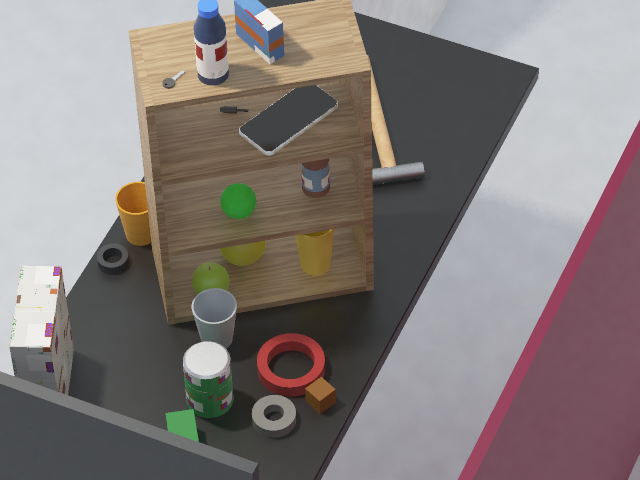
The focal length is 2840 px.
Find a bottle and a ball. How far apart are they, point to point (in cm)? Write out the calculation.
Bottle: pixel (210, 44), depth ≈ 415.1 cm
Ball: pixel (238, 201), depth ≈ 445.5 cm
Offset across the image ≈ 22.8 cm
Depth offset = 445.5 - 415.1 = 30.4 cm
Total distance = √(offset across the image² + depth offset²) = √(22.8² + 30.4²) = 38.0 cm
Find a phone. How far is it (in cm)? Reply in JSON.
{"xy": [288, 118], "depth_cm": 439.1}
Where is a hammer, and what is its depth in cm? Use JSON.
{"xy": [385, 147], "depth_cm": 479.6}
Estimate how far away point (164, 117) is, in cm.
441.0
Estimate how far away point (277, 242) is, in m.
4.685
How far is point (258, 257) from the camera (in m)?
4.628
